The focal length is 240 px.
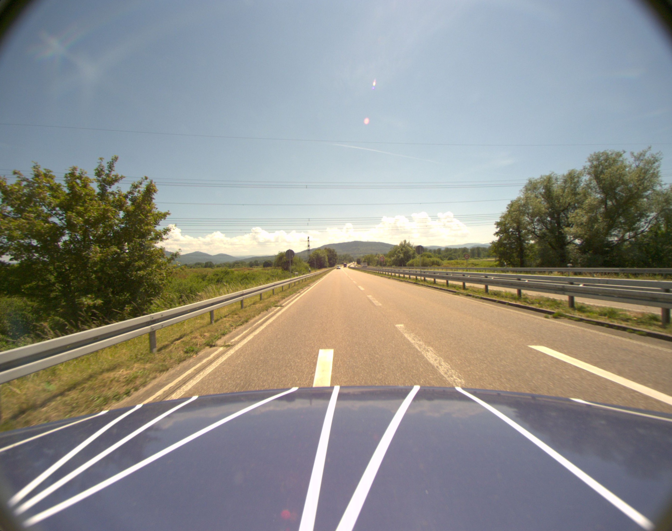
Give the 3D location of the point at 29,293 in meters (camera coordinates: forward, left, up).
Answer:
(6.82, 8.89, -0.72)

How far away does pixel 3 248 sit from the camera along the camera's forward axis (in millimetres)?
5906

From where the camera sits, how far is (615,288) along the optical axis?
242 inches

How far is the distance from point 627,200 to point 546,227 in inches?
296

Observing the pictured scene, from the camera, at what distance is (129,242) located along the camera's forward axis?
24.6 ft

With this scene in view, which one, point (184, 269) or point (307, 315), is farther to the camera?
point (184, 269)

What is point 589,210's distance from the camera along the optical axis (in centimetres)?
2589

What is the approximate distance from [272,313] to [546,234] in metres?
37.1

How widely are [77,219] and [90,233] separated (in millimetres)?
762

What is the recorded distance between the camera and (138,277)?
7112 mm

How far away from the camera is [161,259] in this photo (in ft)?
31.7

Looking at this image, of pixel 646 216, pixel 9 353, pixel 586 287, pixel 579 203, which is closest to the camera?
pixel 586 287

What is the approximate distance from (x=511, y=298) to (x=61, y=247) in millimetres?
14796

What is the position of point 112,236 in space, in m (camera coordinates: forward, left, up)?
(7.16, 6.81, 0.96)

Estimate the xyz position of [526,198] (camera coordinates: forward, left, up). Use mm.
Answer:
(31367, -25106, 9282)

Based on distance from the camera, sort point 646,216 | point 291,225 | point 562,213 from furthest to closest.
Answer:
point 291,225, point 562,213, point 646,216

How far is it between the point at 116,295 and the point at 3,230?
272cm

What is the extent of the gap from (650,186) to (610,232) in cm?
517

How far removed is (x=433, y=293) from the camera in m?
11.2

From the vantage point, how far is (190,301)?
22.8 m

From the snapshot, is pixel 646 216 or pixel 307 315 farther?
pixel 646 216

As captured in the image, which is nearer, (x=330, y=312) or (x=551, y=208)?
(x=330, y=312)

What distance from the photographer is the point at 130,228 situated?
284 inches
